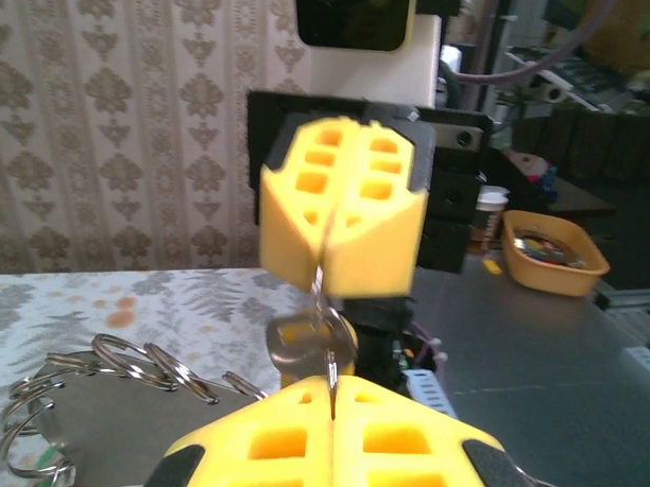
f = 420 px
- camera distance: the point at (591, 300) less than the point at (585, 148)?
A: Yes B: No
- A: Yes
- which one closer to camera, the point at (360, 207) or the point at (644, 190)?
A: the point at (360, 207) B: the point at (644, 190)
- A: the point at (360, 207)
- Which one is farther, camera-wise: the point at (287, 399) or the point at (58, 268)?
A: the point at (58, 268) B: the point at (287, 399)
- A: the point at (58, 268)
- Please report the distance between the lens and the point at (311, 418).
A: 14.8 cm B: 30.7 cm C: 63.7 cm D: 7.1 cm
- D: 7.1 cm
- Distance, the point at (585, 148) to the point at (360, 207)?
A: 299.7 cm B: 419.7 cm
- B: 419.7 cm
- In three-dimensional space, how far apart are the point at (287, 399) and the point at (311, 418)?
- 0.9 cm.
